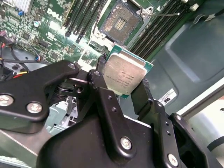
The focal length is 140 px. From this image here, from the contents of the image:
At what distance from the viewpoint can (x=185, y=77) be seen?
182 mm

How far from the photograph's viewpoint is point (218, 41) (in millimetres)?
168

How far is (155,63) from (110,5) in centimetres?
12.8

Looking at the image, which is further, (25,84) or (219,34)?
(219,34)

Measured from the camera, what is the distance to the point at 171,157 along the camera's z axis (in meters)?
0.069

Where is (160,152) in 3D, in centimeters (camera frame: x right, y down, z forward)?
(2.5, 3.5, 7.0)

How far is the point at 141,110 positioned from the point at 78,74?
0.066 metres

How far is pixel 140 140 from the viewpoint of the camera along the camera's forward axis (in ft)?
0.256

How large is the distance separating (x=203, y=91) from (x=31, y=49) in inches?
11.40

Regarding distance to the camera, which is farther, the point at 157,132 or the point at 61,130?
the point at 61,130

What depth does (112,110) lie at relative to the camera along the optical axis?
3.15 inches

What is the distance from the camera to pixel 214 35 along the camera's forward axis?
0.585 feet

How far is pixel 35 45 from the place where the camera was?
26.1 cm

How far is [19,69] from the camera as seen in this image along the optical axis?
0.297m

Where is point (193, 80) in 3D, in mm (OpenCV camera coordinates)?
(101, -4, 169)

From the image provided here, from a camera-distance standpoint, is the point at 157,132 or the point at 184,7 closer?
the point at 157,132

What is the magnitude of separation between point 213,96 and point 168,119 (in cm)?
7.4
